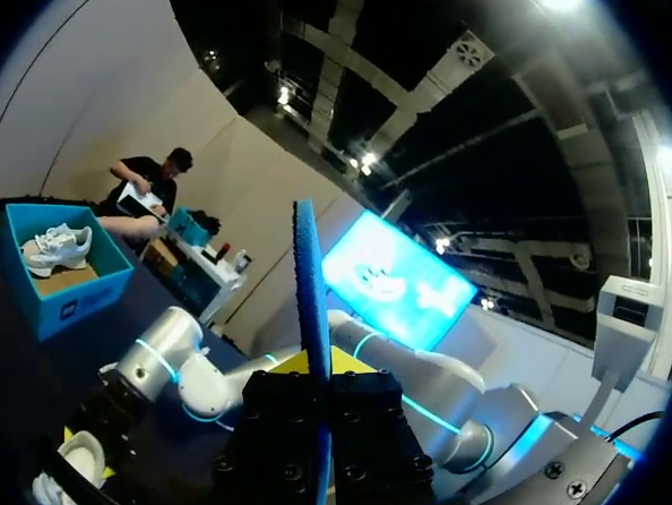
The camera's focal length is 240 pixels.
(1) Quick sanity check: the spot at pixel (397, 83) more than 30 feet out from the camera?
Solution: No
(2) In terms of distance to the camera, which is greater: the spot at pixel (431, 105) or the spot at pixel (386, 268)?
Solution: The spot at pixel (431, 105)
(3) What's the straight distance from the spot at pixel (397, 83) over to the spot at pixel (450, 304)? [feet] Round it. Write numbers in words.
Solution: Fifteen feet
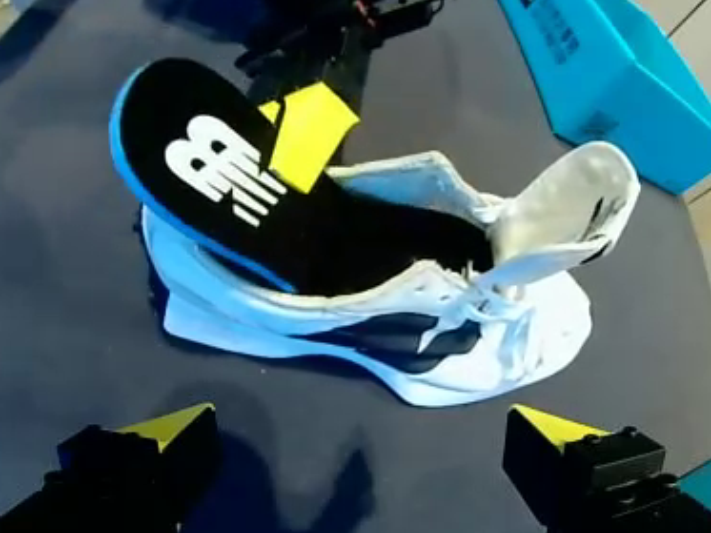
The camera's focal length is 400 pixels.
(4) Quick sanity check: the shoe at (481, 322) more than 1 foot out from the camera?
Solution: No
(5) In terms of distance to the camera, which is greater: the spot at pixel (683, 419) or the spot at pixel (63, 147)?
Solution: The spot at pixel (683, 419)
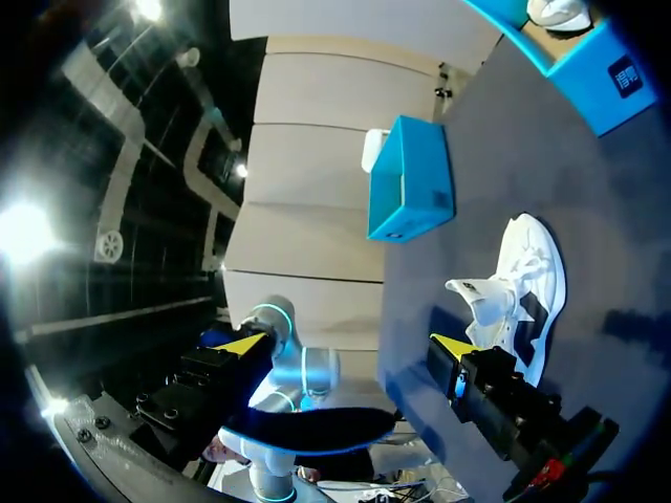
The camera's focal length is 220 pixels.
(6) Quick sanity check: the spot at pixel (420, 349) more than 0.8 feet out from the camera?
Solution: Yes
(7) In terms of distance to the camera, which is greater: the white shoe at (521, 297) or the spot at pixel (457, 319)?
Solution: The spot at pixel (457, 319)
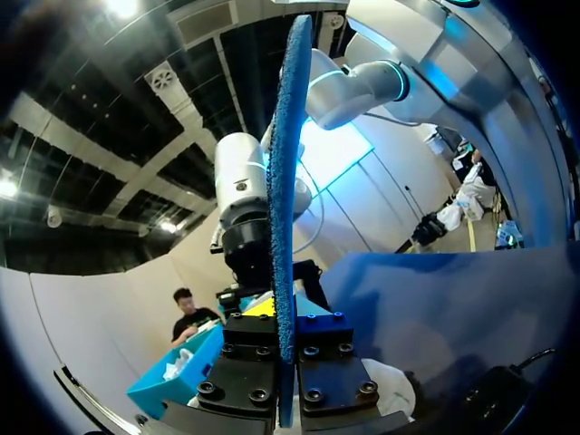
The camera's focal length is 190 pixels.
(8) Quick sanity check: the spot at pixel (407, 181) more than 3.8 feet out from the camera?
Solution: Yes
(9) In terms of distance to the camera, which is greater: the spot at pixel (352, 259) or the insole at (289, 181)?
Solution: The spot at pixel (352, 259)
